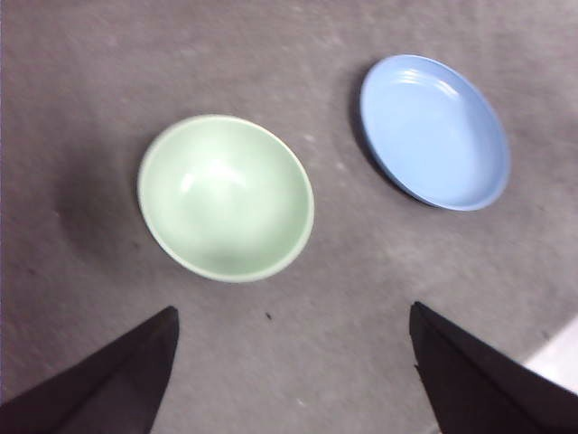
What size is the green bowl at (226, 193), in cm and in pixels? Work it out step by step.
Physical span ≈ 14.0 cm
Opposite edges: (161, 134), (289, 262)
Span in the image = √((289 − 161)² + (262 − 134)²) = 181 px
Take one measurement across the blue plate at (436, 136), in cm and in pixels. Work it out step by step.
Physical span ≈ 20.5 cm
Opposite edges: (370, 70), (497, 196)
Span in the image = √((497 − 370)² + (196 − 70)²) = 179 px
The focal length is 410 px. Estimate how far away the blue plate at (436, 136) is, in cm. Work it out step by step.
Distance = focal length × physical span / span in the image = 410 × 20.5 / 179 = 47.0 cm
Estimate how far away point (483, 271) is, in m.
0.458
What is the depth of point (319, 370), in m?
0.355
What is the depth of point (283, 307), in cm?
36.2
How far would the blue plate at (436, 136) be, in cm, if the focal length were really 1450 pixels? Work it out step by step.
Distance = focal length × physical span / span in the image = 1450 × 20.5 / 179 = 166.1 cm
